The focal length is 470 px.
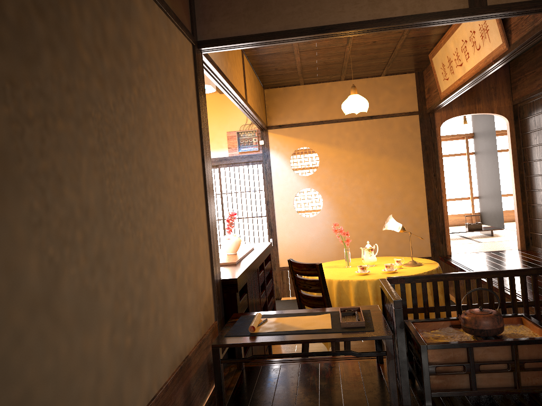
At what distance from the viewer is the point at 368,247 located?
184 inches

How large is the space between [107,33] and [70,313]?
0.97 metres

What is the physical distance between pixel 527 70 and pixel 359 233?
9.91ft

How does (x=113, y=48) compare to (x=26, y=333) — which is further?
(x=113, y=48)

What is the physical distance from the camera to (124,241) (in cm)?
165

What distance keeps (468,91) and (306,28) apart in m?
4.46

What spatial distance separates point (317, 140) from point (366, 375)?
449 centimetres

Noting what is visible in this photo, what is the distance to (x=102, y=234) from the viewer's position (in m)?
1.49

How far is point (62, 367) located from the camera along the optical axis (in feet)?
3.97

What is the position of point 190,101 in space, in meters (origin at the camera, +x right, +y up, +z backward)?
(-0.46, 0.51, -2.71)

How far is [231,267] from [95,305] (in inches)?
84.6

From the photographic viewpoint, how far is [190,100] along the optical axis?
2.70 metres

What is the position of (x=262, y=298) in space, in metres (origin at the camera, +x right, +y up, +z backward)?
(-0.08, -0.98, -4.20)

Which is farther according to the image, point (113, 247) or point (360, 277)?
point (360, 277)

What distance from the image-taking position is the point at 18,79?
113 centimetres

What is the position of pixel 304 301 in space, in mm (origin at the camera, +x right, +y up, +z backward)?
(264, -882, -3686)

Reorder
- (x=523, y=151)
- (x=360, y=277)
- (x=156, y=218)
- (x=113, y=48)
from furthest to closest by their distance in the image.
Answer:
1. (x=523, y=151)
2. (x=360, y=277)
3. (x=156, y=218)
4. (x=113, y=48)

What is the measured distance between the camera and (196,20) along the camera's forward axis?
295cm

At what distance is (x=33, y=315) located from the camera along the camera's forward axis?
1.11 metres

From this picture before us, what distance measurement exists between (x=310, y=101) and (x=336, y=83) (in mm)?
436

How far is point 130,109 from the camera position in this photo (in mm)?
1808

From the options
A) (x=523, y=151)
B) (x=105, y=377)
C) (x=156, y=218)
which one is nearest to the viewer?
(x=105, y=377)

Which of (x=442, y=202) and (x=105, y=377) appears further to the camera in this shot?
(x=442, y=202)
